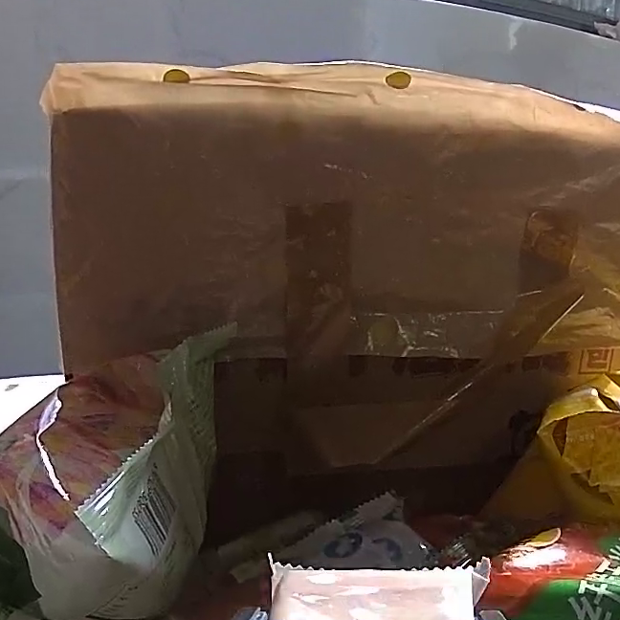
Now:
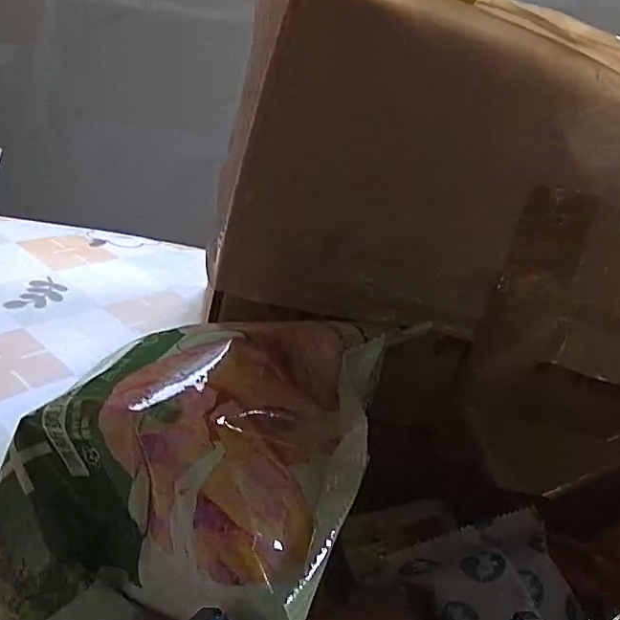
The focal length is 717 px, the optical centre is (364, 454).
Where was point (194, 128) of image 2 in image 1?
hidden
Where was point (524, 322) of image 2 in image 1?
[324, 327]
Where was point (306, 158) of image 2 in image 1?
[99, 246]
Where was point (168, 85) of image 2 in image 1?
hidden
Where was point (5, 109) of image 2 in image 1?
out of view
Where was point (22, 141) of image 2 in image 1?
out of view
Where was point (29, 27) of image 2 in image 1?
out of view
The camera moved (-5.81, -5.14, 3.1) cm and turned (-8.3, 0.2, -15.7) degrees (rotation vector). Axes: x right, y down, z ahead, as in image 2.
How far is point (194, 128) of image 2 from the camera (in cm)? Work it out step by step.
Same point in image 1: hidden, so can't triangulate
Estimated depth ≈ 134.8 cm
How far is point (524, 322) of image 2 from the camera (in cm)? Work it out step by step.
Same point in image 1: (324, 327)
Lens distortion: small
With the camera's turn undone = (324, 327) rotated by (8.3, -0.2, 15.7) degrees = (372, 211)
Parallax in x = 372 - 524 = -152 px
Pixels from centre = 372 - 364 = 8 px
Depth = (focal length · move right - pixels from centre · move ahead) / parallax = (717 · (-5.81) - 8 · 3.1) / (-152) = (-4165.77 - 24.8) / (-152) = -4190.57 / (-152) = 27.6 cm
